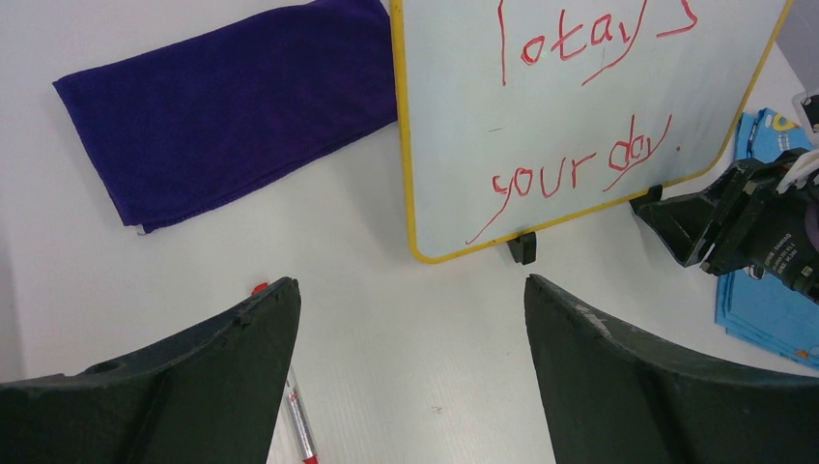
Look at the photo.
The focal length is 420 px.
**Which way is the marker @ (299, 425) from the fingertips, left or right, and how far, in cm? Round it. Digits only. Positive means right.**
-9

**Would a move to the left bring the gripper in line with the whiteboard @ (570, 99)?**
No

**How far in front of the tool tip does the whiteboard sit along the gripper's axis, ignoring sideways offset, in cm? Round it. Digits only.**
18

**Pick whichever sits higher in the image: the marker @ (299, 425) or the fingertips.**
The fingertips

